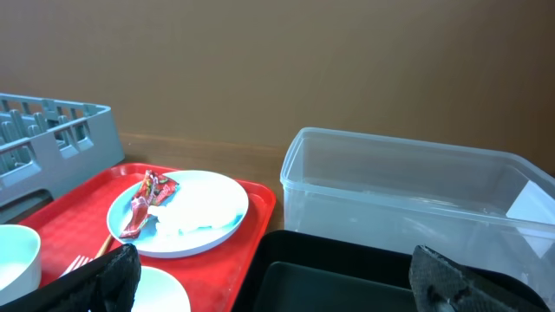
The red wrapper @ (159, 186) lies to the gripper's left.
Distance from the claw tips to the red tray @ (68, 222) is estimated at 39.9 cm.
Counting only the direction the gripper points, the red wrapper @ (159, 186) is ahead of the jaw tips by 29.7 cm.
